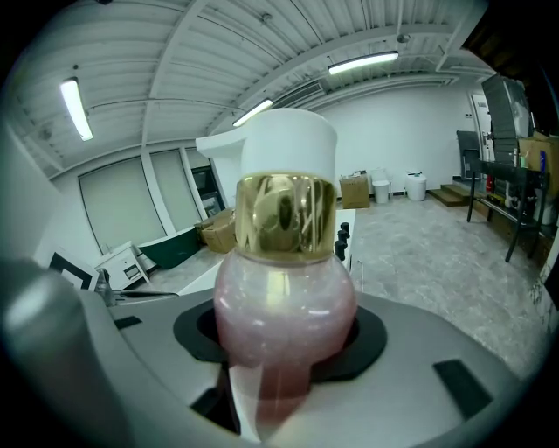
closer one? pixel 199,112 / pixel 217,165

pixel 199,112

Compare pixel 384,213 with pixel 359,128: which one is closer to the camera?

pixel 384,213

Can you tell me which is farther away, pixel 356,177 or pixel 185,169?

pixel 185,169

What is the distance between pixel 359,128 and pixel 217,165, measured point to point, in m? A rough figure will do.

3.6

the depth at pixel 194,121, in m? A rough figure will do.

2.1

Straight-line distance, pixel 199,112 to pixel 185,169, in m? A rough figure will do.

1.4

